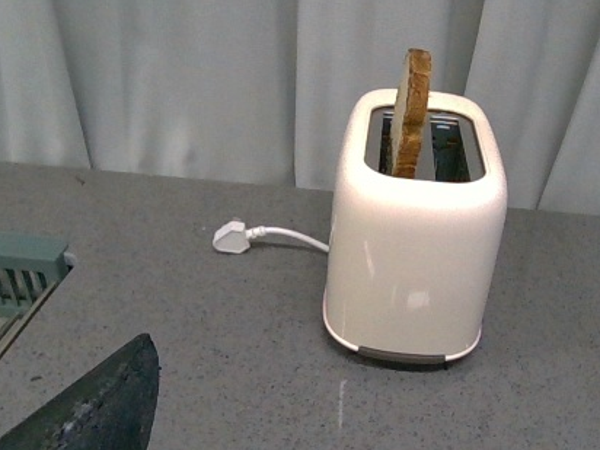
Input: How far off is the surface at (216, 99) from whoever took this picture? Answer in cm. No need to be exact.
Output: Around 72 centimetres.
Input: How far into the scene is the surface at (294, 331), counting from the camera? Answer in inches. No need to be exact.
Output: Around 20 inches.
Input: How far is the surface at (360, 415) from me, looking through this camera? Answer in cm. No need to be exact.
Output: Around 44 centimetres.
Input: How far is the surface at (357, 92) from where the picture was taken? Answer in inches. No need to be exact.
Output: Around 27 inches.
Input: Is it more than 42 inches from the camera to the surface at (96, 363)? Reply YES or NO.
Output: NO.
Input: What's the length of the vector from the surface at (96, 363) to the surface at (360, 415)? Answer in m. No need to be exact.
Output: Around 0.22 metres.
